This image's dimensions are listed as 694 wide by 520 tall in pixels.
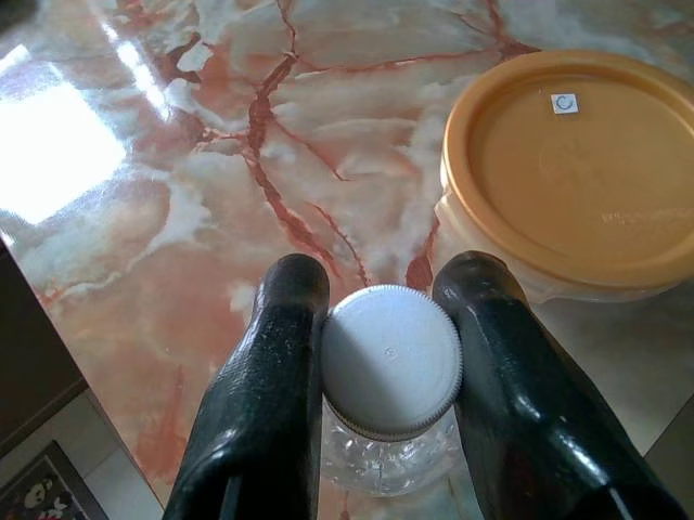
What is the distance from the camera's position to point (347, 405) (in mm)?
78

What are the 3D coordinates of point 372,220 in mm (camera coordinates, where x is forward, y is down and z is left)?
(253, -21, -13)

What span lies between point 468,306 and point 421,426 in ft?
0.08

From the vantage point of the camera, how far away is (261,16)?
33.9 cm

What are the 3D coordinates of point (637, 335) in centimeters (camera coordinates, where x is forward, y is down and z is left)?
(21.5, 3.9, -14.2)

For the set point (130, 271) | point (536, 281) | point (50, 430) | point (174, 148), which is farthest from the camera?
point (50, 430)

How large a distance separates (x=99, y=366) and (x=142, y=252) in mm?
66

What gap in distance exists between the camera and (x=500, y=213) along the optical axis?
18.5 cm

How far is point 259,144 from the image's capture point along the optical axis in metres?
0.28

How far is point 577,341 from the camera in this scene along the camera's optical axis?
0.708ft

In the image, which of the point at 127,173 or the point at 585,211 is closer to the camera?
the point at 585,211

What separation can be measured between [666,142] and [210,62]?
28.8cm

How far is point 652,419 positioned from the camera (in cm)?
19.8

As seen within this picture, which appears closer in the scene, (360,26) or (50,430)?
(360,26)

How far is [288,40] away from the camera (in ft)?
1.06

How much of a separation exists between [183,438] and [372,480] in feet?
0.30

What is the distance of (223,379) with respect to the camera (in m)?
0.06

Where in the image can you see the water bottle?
[390,460]
